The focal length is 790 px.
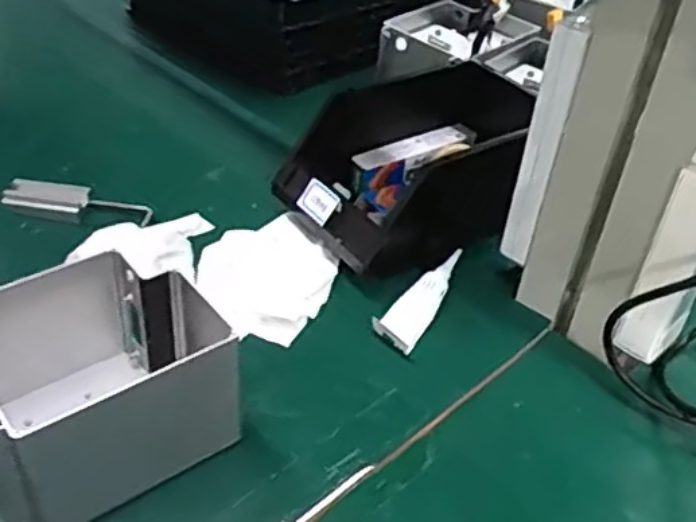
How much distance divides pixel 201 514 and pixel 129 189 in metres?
0.54

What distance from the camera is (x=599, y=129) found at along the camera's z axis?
0.59 meters

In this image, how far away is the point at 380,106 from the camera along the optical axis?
0.78m

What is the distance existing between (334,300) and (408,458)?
0.18 meters

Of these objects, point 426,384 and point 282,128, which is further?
point 282,128

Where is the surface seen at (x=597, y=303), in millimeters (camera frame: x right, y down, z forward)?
(202, 34, 647)

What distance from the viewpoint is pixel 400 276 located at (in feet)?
2.33

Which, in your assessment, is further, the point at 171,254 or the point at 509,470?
the point at 171,254

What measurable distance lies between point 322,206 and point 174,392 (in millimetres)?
285

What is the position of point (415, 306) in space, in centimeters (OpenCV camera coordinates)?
(5.8, 3.9, 68.5)

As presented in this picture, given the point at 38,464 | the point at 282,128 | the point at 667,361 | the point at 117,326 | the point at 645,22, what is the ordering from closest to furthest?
1. the point at 38,464
2. the point at 645,22
3. the point at 117,326
4. the point at 667,361
5. the point at 282,128

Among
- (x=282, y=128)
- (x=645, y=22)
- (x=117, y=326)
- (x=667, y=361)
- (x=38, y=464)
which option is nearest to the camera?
(x=38, y=464)

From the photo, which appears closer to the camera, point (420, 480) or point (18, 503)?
point (18, 503)

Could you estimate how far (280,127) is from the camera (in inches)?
40.20

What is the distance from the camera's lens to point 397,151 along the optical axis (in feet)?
2.69

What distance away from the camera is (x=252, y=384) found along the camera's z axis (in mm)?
617

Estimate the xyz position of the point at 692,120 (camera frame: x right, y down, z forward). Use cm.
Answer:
(22.9, -9.4, 52.9)

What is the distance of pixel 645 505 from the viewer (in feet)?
1.88

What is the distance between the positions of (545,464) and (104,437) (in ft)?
1.03

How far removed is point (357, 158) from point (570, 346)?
0.28 metres

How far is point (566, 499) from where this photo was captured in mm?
564

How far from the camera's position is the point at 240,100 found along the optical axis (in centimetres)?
97.4

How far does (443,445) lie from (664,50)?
313 millimetres
